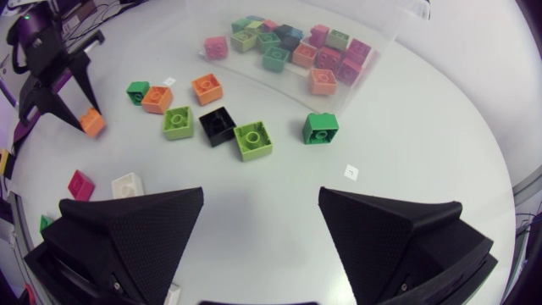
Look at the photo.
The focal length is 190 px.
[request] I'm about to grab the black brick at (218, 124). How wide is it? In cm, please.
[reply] 3.1 cm
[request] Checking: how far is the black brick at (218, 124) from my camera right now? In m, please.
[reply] 0.206 m
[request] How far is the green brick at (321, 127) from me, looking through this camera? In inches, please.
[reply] 7.5 in
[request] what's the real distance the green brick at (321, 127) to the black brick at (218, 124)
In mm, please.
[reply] 110 mm
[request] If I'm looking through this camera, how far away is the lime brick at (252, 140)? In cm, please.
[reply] 20.2 cm
